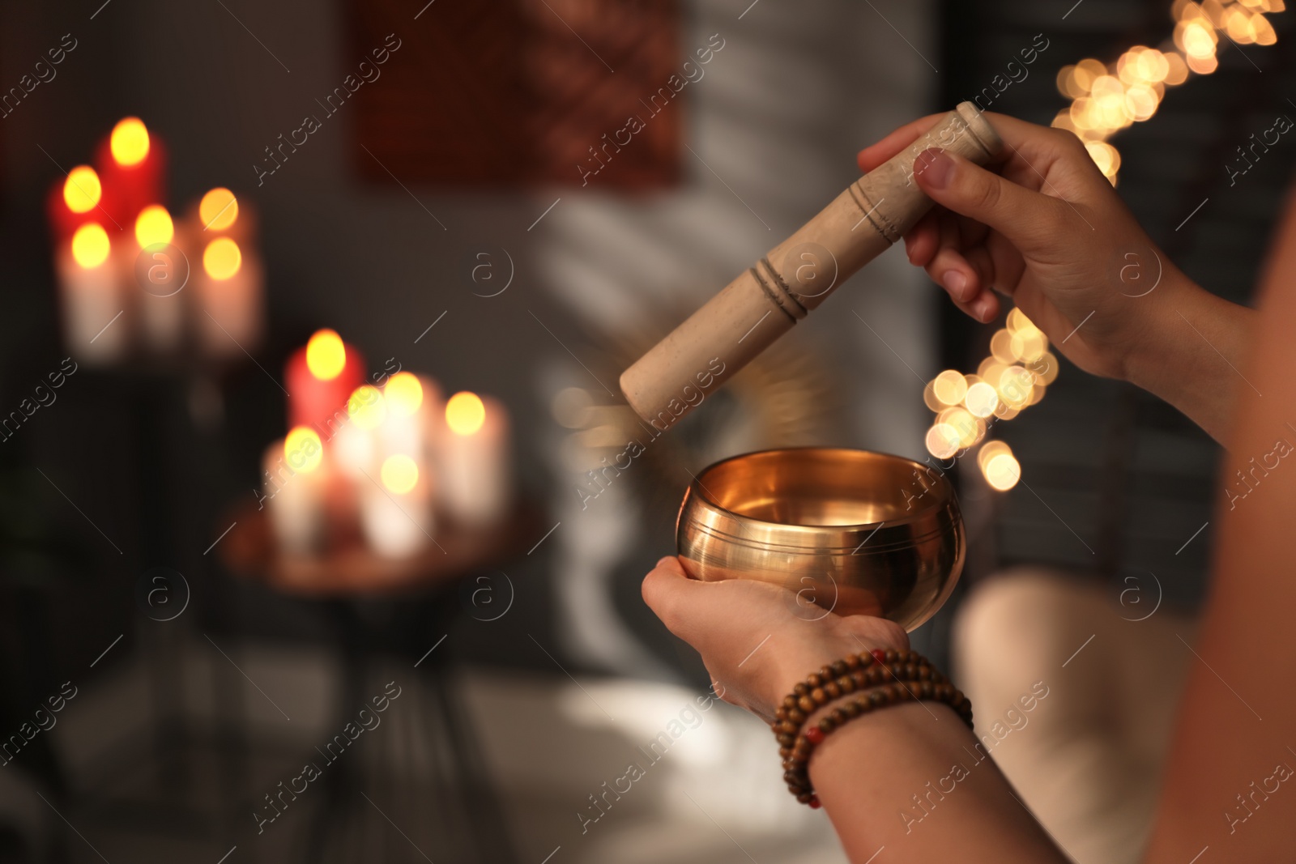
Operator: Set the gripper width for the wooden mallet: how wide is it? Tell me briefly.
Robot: It's about 3.1 centimeters across.
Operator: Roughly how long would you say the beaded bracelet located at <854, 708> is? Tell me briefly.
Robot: Somewhere around 6.6 centimeters.
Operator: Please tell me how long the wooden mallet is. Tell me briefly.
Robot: 19.5 centimeters or so.
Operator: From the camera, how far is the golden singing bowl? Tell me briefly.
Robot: It's roughly 67.6 centimeters from the lens.
